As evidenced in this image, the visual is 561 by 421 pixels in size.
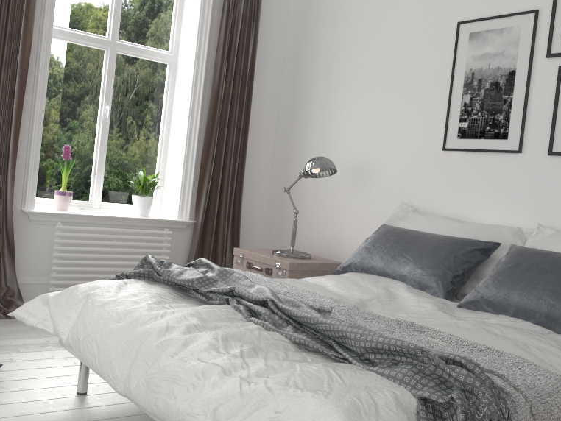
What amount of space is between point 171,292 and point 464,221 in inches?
71.7

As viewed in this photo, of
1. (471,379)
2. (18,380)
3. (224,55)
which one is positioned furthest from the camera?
(224,55)

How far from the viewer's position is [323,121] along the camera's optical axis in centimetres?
507

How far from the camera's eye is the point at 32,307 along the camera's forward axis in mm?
2943

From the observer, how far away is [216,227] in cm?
521

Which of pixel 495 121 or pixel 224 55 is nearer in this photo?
pixel 495 121

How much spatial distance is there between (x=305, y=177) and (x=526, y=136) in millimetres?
1431

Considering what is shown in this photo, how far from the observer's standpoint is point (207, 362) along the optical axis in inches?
77.6

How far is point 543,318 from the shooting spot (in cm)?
281

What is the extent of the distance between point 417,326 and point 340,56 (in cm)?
300

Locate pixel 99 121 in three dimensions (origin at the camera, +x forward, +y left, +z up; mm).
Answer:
(4960, 1386, 680)

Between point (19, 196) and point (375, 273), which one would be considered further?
point (19, 196)

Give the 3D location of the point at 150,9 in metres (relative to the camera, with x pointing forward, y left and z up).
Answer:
(5.14, 1.03, 1.59)

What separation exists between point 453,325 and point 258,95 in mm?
3290

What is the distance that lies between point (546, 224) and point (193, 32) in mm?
3001

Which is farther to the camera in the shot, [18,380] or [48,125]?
[48,125]

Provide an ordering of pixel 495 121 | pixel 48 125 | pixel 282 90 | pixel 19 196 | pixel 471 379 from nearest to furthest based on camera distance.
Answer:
1. pixel 471 379
2. pixel 495 121
3. pixel 19 196
4. pixel 48 125
5. pixel 282 90

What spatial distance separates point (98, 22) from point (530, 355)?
3.95m

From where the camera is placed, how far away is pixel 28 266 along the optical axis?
4412 mm

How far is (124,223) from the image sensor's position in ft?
15.6

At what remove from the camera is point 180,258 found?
16.8 ft

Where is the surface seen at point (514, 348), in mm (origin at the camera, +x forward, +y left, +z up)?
(2325, -823, -485)

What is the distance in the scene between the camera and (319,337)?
2240 millimetres
